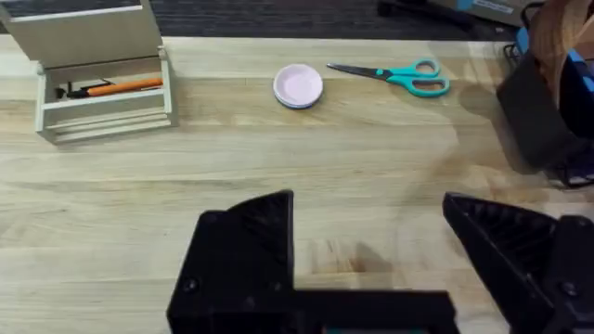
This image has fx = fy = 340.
**Question:** What's the depth of the small round pink dish at pixel <299, 85> in this frame? Round it. Spell it out.
**Answer:** fifty-seven centimetres

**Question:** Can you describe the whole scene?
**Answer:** A light wooden table holds an open beige box with an orange tool inside, a small round dish and a pair of scissors. A dark container with other things in it stands at the right edge. Black gripper fingers reach in from the bottom of the view.

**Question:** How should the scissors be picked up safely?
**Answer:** Grip them by the teal handles and keep the blades closed and pointing away from people.

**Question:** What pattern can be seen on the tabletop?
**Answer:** The tabletop has a light wood grain made up of streaky planks.

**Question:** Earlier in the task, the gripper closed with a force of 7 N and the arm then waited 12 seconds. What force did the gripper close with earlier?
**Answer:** 7 N

